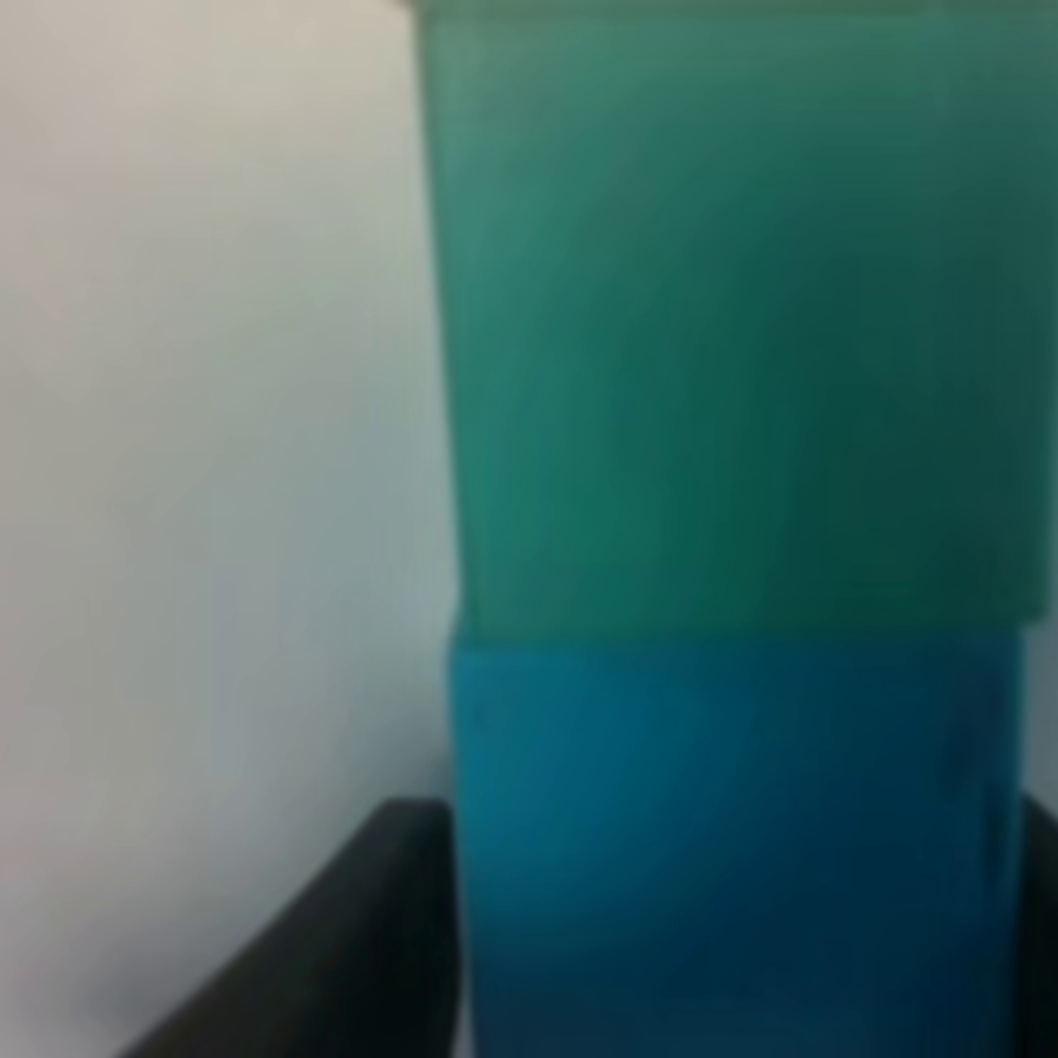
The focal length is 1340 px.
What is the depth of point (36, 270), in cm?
11.9
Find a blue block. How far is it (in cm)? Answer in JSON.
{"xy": [735, 849], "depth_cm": 11.6}
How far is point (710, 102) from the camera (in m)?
0.102
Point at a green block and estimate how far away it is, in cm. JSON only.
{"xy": [750, 236], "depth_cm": 10.5}
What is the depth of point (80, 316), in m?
0.120
